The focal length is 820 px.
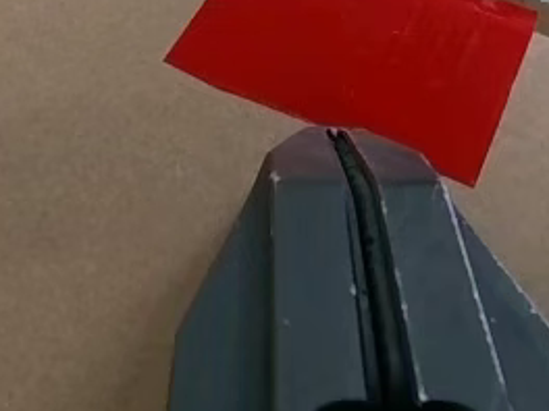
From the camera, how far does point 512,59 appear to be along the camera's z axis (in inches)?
4.57

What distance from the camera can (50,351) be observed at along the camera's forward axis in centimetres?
8.8

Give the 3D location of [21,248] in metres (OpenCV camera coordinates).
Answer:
(-0.029, 0.005, 0.094)

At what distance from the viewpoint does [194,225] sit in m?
0.10

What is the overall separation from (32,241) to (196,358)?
0.126ft

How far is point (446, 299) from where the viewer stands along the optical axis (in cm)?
6.5

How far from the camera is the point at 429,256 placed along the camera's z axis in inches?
2.67

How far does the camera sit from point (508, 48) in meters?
0.12

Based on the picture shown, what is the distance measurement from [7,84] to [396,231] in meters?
0.06

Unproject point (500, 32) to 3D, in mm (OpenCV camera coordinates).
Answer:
(33, -26, 119)

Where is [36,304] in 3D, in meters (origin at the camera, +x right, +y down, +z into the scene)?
(-0.026, 0.011, 0.091)

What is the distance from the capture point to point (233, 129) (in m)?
0.10

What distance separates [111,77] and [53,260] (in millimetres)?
27

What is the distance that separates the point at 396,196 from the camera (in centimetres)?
7.4

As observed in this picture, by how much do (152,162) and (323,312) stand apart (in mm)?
45

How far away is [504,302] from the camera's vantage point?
2.61 inches

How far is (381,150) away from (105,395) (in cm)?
3.8
